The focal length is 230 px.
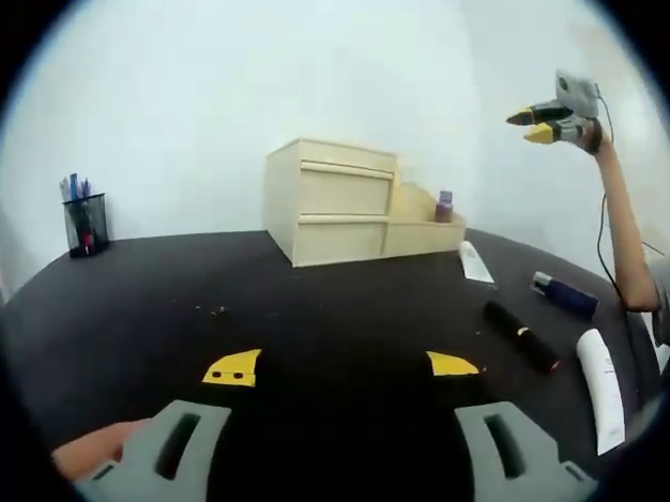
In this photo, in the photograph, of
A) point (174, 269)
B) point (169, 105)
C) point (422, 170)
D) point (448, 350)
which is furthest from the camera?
point (422, 170)

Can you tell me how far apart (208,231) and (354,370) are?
39.0 centimetres

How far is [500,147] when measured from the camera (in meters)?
0.590

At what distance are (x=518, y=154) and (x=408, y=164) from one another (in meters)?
0.451

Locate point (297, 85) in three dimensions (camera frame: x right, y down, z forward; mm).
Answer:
(-79, -341, 371)

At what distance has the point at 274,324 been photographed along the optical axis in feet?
0.498

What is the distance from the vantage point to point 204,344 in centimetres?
11.9

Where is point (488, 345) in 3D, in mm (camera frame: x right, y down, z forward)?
(116, 71, 132)

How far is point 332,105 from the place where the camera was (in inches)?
16.37

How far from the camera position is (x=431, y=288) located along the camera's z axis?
230 mm

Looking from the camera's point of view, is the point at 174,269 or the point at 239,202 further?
the point at 239,202

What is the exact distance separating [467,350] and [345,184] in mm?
215

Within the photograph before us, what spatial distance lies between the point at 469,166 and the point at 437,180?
194 mm

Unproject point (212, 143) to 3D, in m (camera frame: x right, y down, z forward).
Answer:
(-0.228, -0.199, 0.343)

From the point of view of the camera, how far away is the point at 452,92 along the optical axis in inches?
21.01

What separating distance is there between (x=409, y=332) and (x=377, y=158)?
0.210 m

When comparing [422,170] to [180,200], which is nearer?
[180,200]

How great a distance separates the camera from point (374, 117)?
464 millimetres

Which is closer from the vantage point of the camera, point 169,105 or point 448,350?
point 448,350

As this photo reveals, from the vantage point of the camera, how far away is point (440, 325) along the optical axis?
16.1cm

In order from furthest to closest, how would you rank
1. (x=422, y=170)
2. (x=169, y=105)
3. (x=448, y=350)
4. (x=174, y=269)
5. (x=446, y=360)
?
1. (x=422, y=170)
2. (x=169, y=105)
3. (x=174, y=269)
4. (x=448, y=350)
5. (x=446, y=360)

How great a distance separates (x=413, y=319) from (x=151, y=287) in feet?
0.813

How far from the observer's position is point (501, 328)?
0.497 feet
